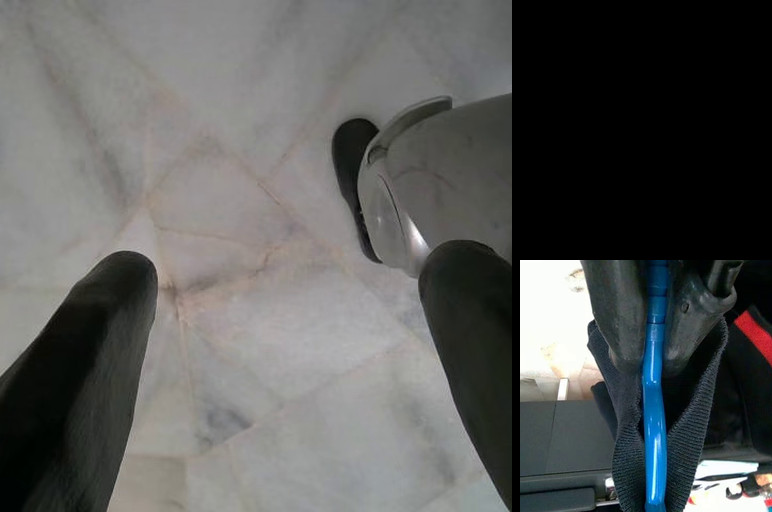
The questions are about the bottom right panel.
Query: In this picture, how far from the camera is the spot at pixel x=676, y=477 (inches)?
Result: 3.7 inches
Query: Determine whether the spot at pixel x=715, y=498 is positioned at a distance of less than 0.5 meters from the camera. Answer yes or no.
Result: No
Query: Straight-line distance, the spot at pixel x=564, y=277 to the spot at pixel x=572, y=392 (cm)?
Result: 63.7 centimeters
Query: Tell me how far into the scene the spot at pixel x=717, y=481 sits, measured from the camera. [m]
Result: 0.846 meters
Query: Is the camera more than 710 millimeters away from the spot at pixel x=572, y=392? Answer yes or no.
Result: Yes
